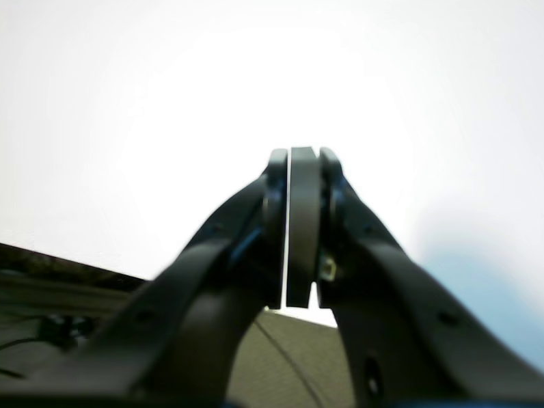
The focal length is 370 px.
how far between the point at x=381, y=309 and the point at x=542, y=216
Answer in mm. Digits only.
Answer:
146
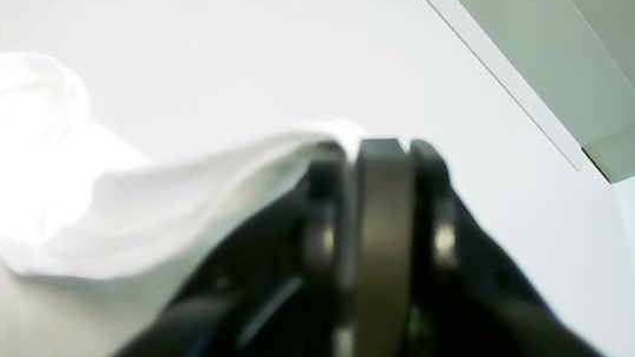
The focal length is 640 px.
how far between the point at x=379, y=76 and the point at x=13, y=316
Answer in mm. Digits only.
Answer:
314
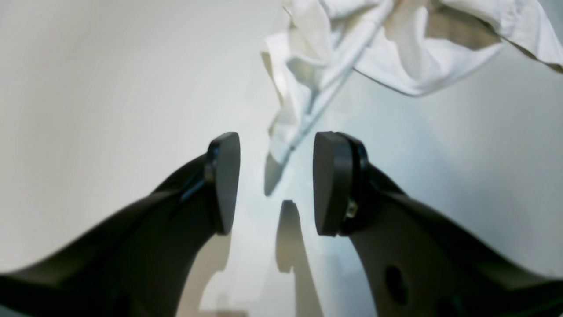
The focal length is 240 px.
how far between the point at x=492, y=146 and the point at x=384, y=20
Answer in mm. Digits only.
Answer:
152
